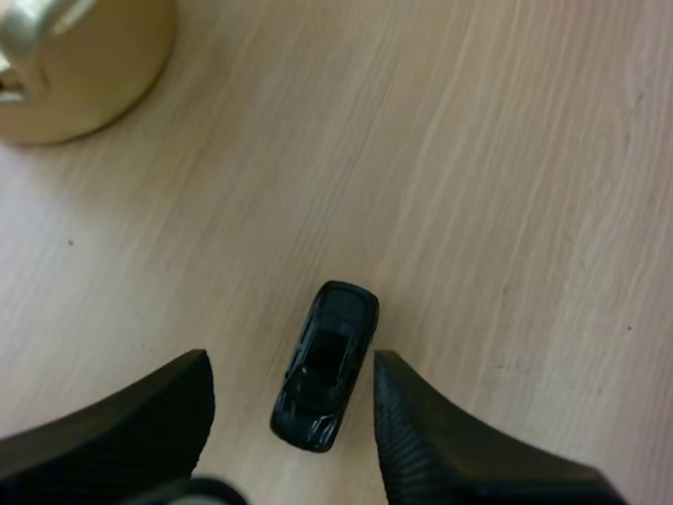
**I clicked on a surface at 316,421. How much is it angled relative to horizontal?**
8°.

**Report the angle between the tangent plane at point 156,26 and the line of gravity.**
13°.

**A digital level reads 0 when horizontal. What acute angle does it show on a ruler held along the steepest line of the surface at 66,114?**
78°.

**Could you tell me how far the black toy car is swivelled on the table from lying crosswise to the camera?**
69°.

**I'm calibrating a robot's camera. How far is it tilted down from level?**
77°.

